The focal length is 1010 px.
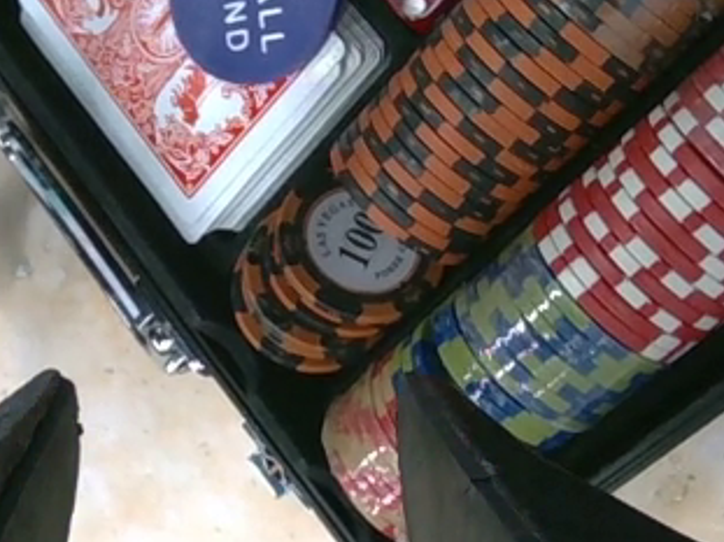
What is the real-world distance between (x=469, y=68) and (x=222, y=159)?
76mm

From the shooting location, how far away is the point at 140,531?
1.050 ft

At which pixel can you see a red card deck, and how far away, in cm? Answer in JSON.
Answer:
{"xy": [96, 12], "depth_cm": 26.4}

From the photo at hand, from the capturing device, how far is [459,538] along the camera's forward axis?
107mm

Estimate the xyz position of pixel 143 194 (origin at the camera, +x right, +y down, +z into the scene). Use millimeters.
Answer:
(-58, -20, 263)

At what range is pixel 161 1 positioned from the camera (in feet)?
0.832

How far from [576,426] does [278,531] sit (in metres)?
0.117

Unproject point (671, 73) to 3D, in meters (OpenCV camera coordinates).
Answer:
(0.061, -0.039, 0.204)

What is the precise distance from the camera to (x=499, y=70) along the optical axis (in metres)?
0.199

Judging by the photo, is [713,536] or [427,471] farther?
[713,536]

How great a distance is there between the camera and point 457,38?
0.671 feet

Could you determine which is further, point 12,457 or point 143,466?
point 143,466

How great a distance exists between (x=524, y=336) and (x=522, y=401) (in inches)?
0.54

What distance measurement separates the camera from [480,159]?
0.675ft

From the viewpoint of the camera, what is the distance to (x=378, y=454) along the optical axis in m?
0.221

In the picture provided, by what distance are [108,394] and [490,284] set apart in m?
0.158

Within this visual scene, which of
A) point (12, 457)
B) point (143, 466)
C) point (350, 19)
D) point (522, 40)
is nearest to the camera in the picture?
point (12, 457)

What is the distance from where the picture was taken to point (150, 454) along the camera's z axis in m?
0.315
